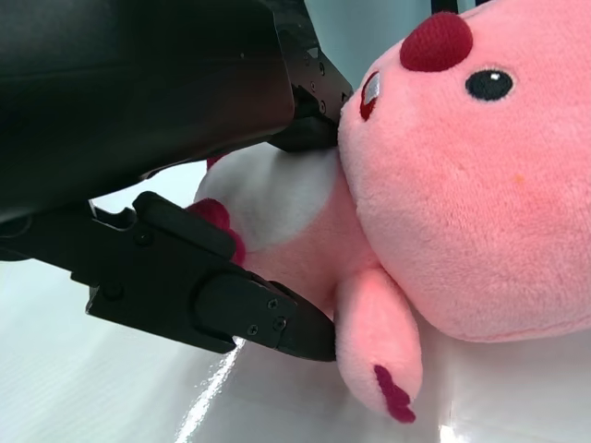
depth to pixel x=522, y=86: 89 mm.
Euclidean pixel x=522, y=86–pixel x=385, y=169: 38 mm.
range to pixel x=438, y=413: 125 mm.
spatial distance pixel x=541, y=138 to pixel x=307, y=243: 71 mm.
